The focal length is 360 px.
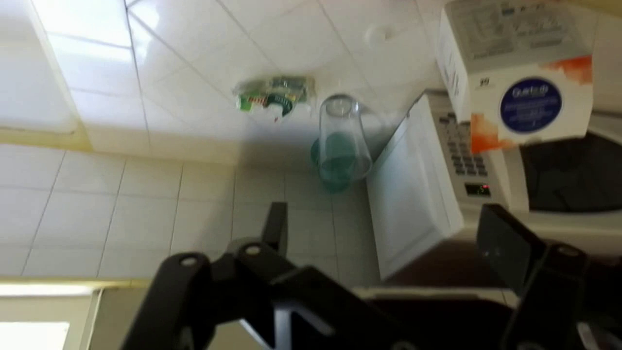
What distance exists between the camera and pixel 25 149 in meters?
0.69

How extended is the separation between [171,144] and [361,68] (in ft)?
1.35

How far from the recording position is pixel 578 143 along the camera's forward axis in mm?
589

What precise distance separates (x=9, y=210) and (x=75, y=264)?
0.16 meters

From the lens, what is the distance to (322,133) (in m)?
0.63

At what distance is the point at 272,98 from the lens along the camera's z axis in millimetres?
588

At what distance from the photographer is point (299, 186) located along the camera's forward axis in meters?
0.79

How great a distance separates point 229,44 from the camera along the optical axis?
0.52 metres

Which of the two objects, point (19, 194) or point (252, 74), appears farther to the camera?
point (19, 194)

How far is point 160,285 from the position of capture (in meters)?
0.10

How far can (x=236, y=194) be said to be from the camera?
2.424 ft

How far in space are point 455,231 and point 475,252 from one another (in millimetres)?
88

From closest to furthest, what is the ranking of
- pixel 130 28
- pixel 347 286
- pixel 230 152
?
pixel 130 28
pixel 347 286
pixel 230 152

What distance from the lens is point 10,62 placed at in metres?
0.67

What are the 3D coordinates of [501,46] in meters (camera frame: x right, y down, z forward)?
(0.215, -0.149, 0.409)

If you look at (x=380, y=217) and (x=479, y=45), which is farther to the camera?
(x=380, y=217)

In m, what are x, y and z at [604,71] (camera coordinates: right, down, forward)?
(0.480, -0.174, 0.590)

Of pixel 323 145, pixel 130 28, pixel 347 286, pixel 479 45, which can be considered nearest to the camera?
pixel 479 45

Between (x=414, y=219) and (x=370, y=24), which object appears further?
(x=414, y=219)

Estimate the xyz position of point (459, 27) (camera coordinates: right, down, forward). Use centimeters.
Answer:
(17.8, -18.3, 43.7)

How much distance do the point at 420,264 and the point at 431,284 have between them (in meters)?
0.13

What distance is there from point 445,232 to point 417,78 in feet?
0.87

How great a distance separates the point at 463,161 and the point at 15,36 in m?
0.82
